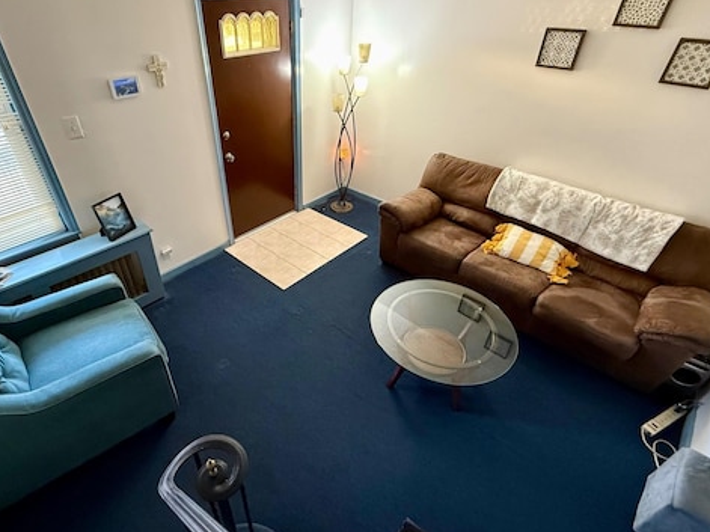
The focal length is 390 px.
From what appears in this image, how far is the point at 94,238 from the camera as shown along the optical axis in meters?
2.44

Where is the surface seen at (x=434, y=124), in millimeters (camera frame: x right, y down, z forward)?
(690, -1275, 3560)

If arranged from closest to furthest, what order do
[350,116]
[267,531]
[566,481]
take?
[267,531]
[566,481]
[350,116]

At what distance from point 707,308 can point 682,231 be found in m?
0.51

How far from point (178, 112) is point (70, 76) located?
27.3 inches

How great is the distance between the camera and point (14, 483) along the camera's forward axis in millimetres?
1579

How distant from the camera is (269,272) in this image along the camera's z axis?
3.25 meters

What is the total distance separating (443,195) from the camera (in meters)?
3.44

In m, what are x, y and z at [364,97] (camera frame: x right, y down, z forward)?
(0.07, -1.71, 3.92)

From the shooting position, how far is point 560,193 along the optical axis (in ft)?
9.70

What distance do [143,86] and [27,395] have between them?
1.96m

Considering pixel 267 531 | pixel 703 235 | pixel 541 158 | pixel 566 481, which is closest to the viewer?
pixel 267 531

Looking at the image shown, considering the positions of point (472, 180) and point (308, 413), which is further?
point (472, 180)

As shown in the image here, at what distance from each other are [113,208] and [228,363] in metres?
1.31

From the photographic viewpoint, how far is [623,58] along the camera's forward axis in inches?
102

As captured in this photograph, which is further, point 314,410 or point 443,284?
point 443,284

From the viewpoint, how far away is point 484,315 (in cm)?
247

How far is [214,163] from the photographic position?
3043mm

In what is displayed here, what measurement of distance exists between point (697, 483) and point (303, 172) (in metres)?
3.46

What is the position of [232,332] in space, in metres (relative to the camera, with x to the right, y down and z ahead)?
(-0.88, 0.47, 2.66)

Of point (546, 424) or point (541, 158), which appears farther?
point (541, 158)

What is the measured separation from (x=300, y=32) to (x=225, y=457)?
325 centimetres

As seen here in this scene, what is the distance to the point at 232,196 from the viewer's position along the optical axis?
11.0ft
